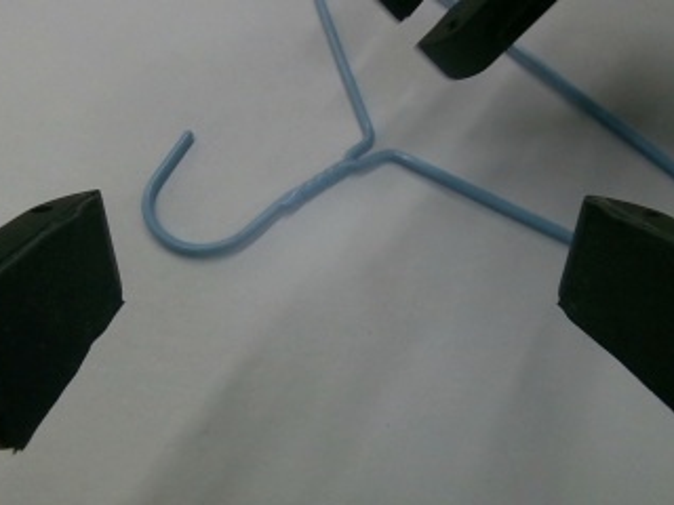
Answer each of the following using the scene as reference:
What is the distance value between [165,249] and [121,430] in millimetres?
63

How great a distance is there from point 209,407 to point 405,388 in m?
0.063

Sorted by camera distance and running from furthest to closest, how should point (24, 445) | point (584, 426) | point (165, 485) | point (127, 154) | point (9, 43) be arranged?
1. point (9, 43)
2. point (127, 154)
3. point (584, 426)
4. point (165, 485)
5. point (24, 445)

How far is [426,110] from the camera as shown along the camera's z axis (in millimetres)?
212

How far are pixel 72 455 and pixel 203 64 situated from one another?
173 mm

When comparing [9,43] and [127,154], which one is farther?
[9,43]

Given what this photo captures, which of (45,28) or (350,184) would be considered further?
(45,28)

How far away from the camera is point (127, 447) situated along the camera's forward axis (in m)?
0.132

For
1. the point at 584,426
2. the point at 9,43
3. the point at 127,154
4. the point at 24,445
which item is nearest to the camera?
the point at 24,445

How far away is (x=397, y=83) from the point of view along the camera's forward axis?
219 mm

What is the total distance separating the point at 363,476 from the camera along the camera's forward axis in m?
0.136

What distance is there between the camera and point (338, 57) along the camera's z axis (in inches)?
8.73

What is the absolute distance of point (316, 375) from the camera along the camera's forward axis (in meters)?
0.149

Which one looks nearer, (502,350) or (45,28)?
(502,350)

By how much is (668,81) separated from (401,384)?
21.5 centimetres

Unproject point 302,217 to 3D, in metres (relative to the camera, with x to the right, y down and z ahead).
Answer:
(-0.014, -0.014, 0.177)

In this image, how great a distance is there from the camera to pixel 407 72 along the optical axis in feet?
0.732

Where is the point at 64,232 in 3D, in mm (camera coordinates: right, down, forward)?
(-44, -3, 70)

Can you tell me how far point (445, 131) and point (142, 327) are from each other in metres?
0.150

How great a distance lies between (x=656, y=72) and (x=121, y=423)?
0.291 meters

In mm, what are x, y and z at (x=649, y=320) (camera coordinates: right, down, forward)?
(48, 10, 72)

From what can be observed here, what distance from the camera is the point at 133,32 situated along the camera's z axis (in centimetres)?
22.0

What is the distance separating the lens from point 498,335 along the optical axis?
16.3 centimetres
